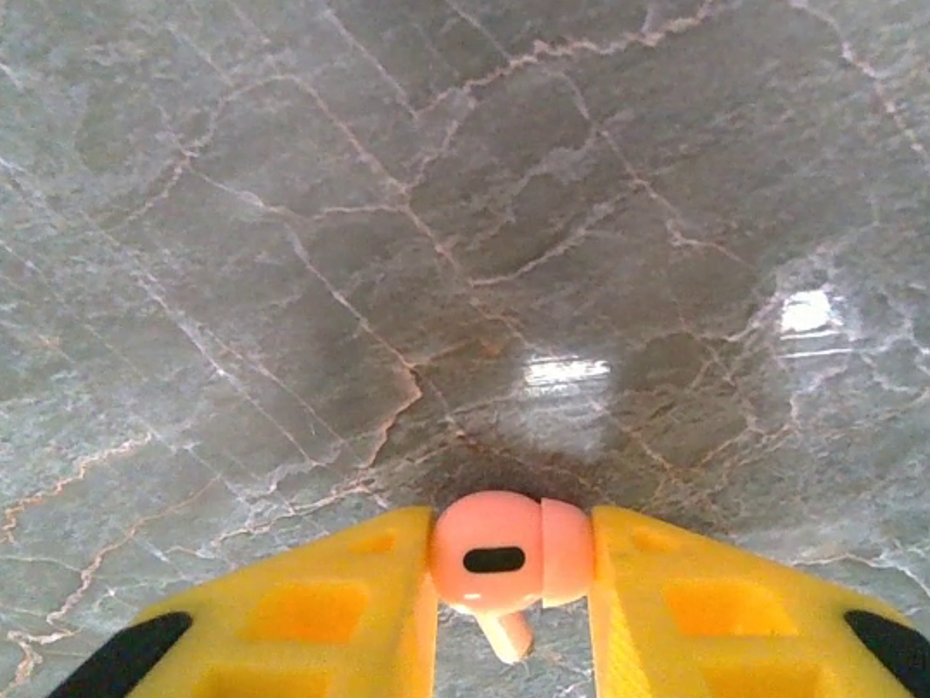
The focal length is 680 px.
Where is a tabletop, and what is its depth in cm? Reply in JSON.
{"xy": [472, 135], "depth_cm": 7.0}
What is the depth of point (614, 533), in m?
0.081
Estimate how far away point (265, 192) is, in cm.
7.5
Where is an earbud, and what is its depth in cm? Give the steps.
Location: (507, 550)
Edges: (458, 610), (565, 503)
Span in the image = √((565 - 458)² + (610 - 503)²) = 151 px
True span ≈ 1.9 cm
Depth = focal length × true span / span in the image = 680 × 1.9 / 151 = 8.6 cm
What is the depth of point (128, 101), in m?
0.072
